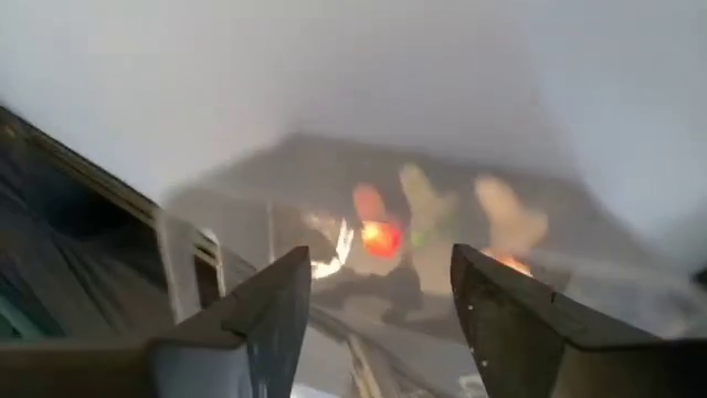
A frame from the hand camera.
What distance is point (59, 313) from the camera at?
38cm.
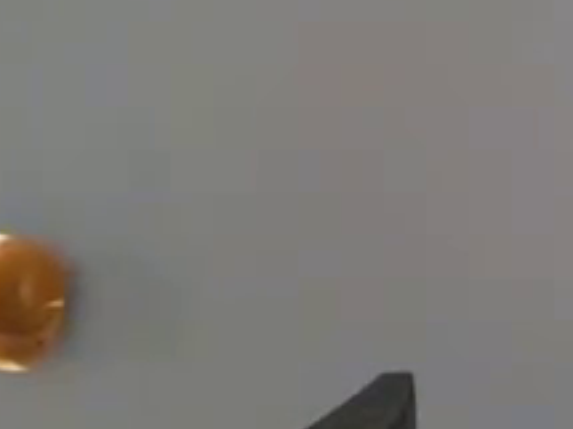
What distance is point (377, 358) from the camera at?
22cm.
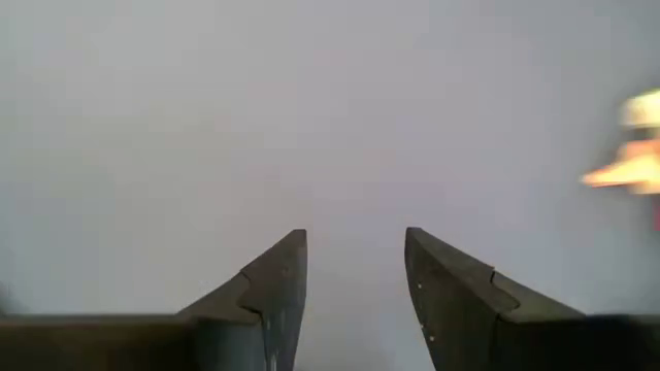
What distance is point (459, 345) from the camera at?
8cm.
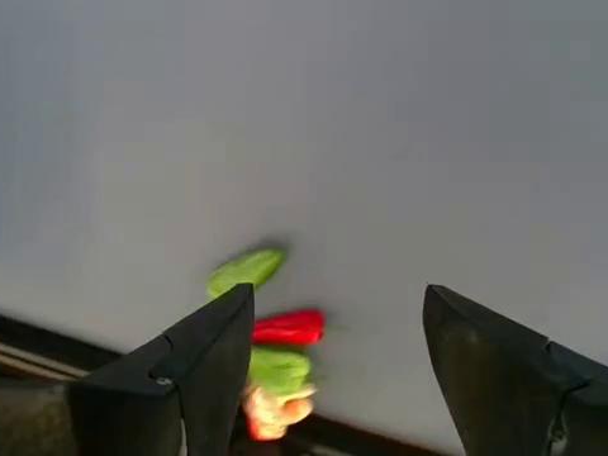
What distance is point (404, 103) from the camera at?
15cm.
